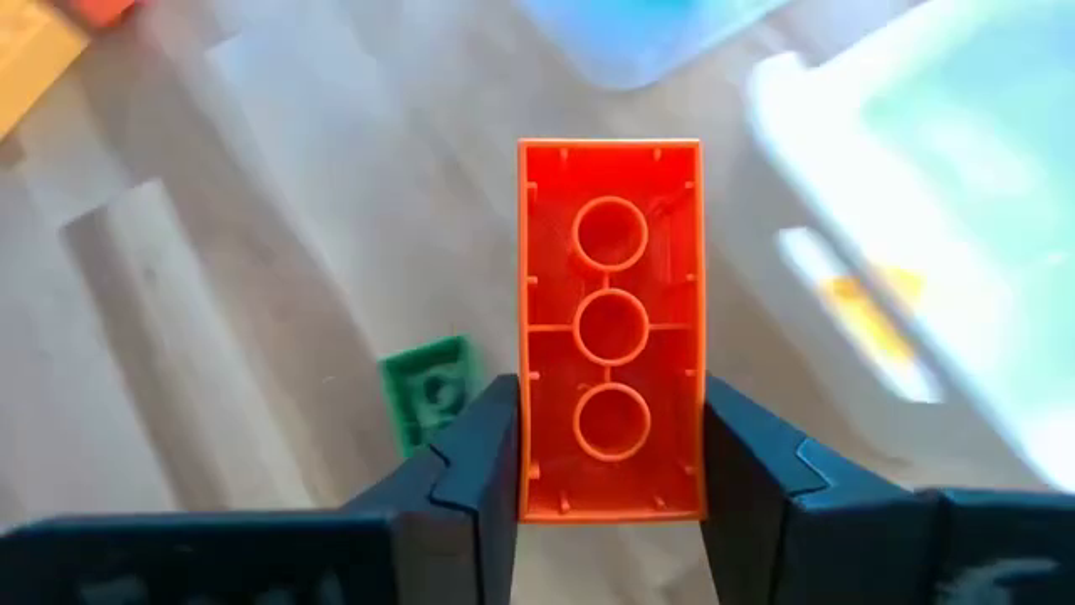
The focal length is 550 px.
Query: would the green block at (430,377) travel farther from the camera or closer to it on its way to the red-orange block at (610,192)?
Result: closer
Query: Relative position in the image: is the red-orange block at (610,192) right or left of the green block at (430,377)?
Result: right
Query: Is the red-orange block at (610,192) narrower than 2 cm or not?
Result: No
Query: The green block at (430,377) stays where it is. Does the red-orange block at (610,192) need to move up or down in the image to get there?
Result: down
